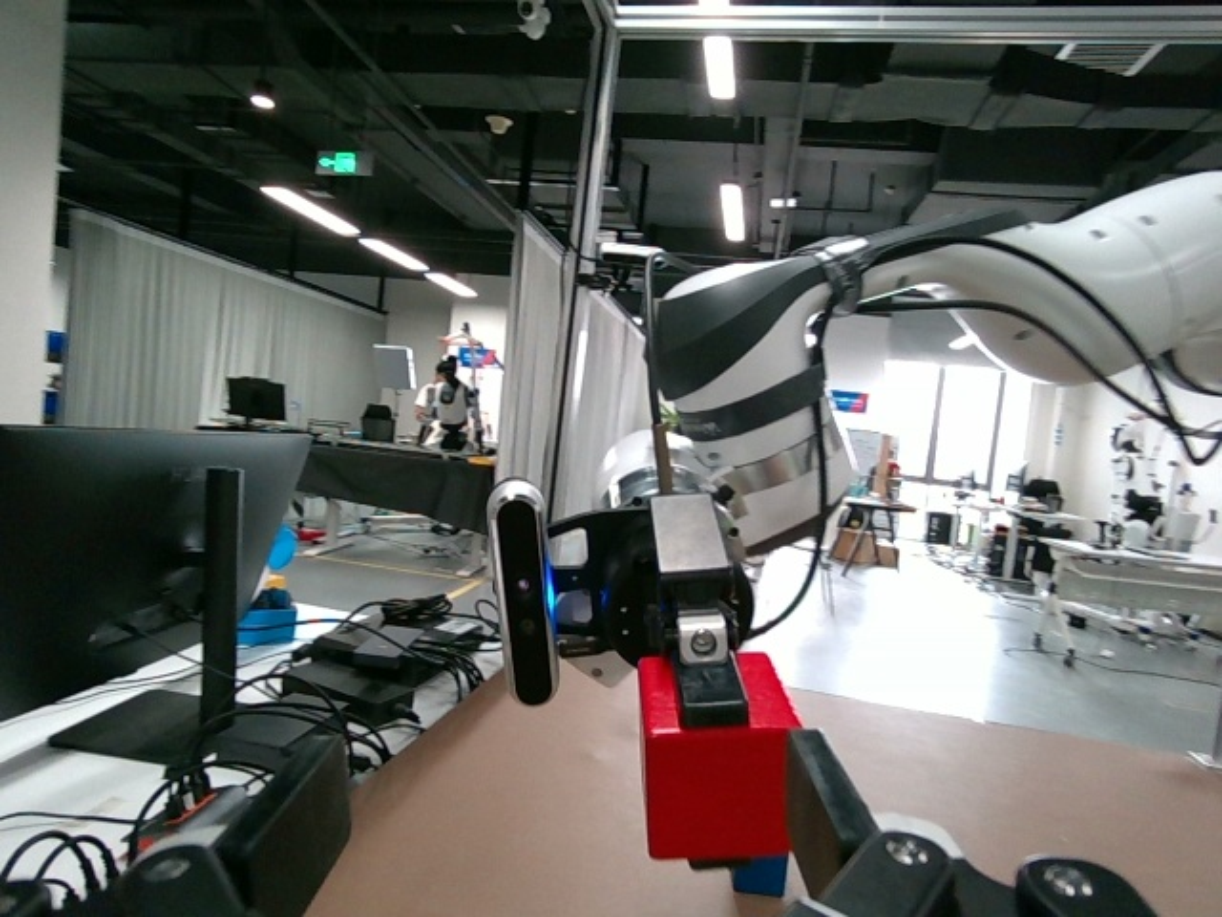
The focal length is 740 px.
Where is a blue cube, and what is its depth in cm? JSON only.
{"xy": [762, 877], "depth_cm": 73.6}
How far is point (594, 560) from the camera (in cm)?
42.8
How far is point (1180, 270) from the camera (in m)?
0.484
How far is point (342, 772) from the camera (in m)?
0.150
